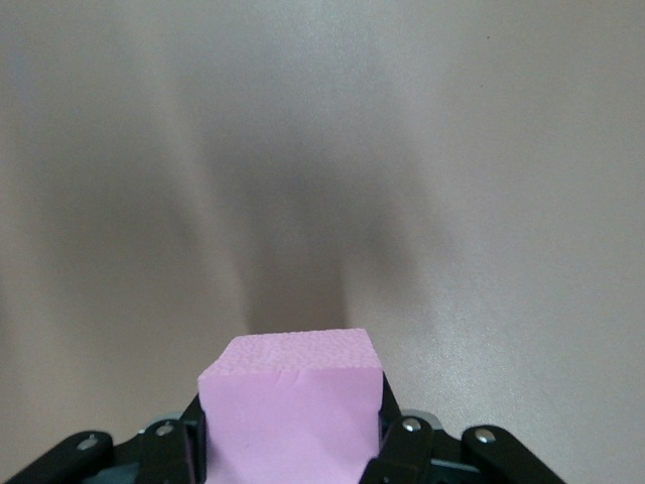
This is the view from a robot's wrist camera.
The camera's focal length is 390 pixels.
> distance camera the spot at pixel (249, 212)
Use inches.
10.2 in
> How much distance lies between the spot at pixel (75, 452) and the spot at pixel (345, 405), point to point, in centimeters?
7.3 cm
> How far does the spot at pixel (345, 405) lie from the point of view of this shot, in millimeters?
119 mm
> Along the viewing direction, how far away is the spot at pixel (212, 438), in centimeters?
12.1 cm
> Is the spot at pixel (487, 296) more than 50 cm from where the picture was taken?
no
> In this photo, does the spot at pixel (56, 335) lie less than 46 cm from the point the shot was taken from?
yes
